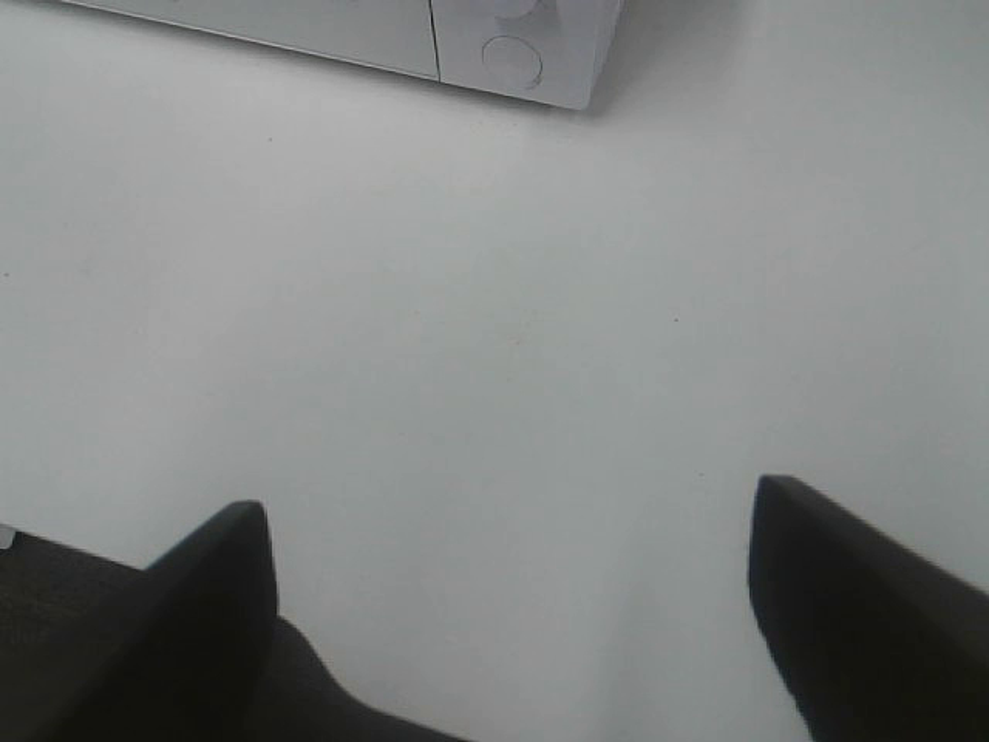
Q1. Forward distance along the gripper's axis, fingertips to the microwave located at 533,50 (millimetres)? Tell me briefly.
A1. 359mm more.

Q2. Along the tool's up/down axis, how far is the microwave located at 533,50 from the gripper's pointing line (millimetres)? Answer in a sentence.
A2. The microwave located at 533,50 is 70mm up.

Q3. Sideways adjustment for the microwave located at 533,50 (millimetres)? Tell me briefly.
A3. Best guess: 29mm right.

